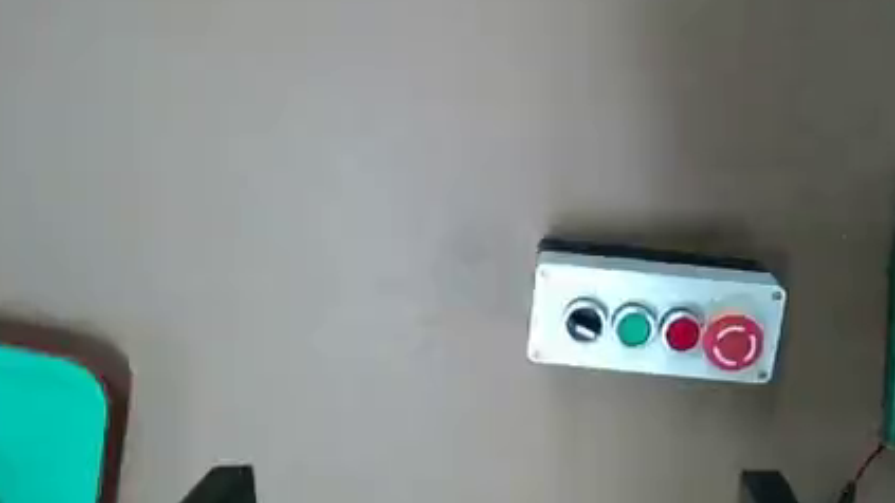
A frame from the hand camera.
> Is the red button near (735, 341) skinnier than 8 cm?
yes
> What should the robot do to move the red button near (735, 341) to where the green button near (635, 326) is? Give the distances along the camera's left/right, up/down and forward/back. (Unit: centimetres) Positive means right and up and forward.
-6.5, 0.9, 0.6
